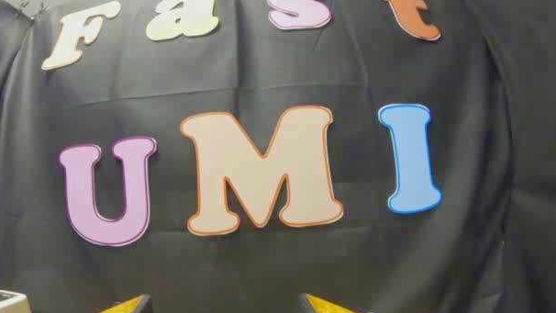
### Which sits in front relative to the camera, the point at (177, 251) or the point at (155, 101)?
The point at (177, 251)

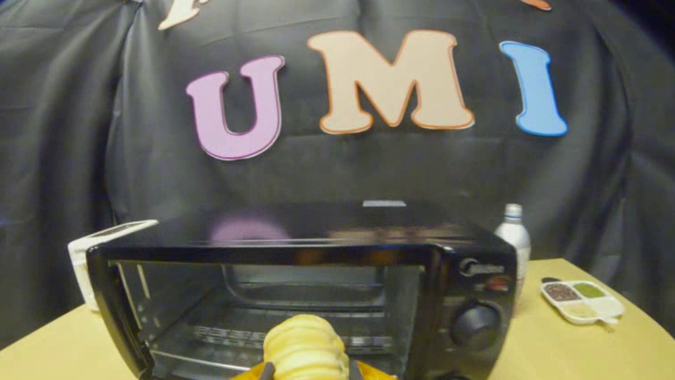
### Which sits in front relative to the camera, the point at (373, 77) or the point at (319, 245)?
The point at (319, 245)

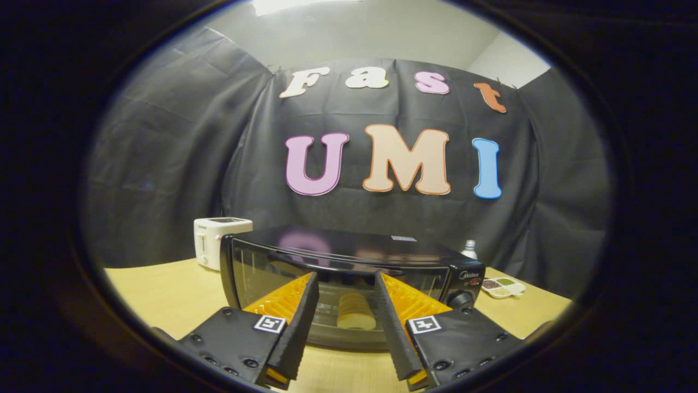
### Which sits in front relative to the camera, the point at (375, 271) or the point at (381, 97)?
The point at (375, 271)

